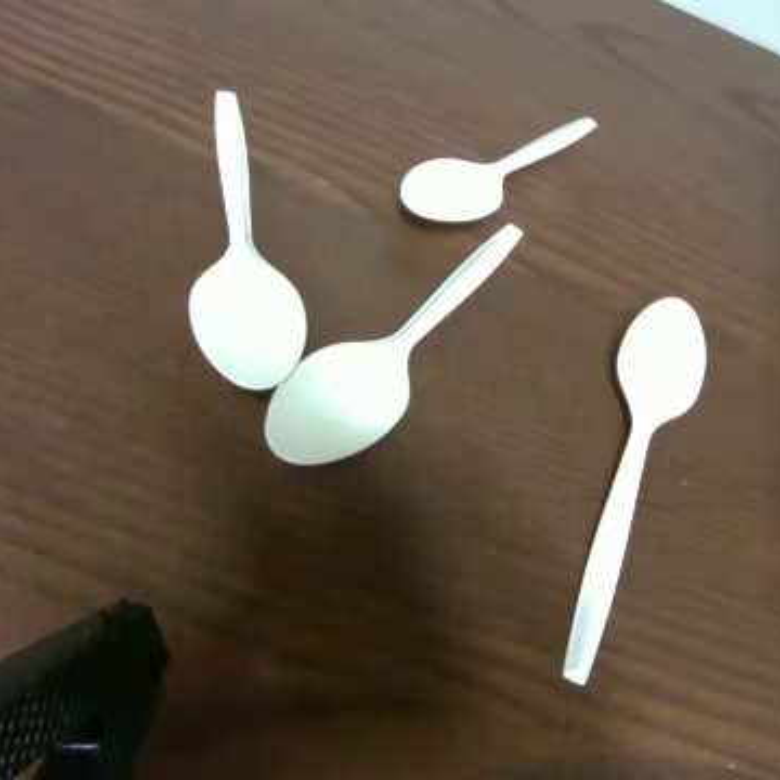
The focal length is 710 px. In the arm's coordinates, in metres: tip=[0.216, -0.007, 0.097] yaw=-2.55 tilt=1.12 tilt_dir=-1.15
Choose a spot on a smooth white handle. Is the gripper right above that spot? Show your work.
Smooth white handle: at (616, 521)
Where the gripper would land: (332, 764)
Offset right in the image ≈ 0.090 m
Offset up in the image ≈ 0.083 m
Image right, in the arm's axes = (cos(yaw), sin(yaw)) = (cos(-2.55), sin(-2.55)) = (-0.830, -0.558)
Image up, in the arm's axes = (-sin(yaw), cos(yaw)) = (0.558, -0.830)
Move = offset right × image right + offset up × image up = 0.090 × (-0.830, -0.558) + 0.083 × (0.558, -0.830) = (-0.028, -0.119) m
Target = tip + move = (0.216, -0.007) + (-0.028, -0.119) = (0.188, -0.126) m
Length of the move = √((-0.028)² + (-0.119)²) = 0.122 m
Lined up (within 0.02 m)? 0.122 ≥ 0.02, so no
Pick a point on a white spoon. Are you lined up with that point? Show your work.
White spoon: at (664, 339)
Where the gripper would land: (332, 764)
Offset right in the image ≈ 0.116 m
Offset up in the image ≈ 0.165 m
Image right, in the arm's axes = (cos(yaw), sin(yaw)) = (cos(-2.55), sin(-2.55)) = (-0.830, -0.558)
Image up, in the arm's axes = (-sin(yaw), cos(yaw)) = (0.558, -0.830)
Move = offset right × image right + offset up × image up = 0.116 × (-0.830, -0.558) + 0.165 × (0.558, -0.830) = (-0.004, -0.202) m
Target = tip + move = (0.216, -0.007) + (-0.004, -0.202) = (0.212, -0.209) m
Length of the move = √((-0.004)² + (-0.202)²) = 0.202 m
Lined up (within 0.02 m)? 0.202 ≥ 0.02, so no
